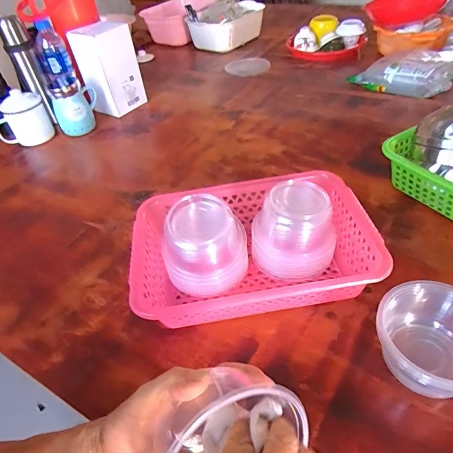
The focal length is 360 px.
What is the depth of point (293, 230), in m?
0.444
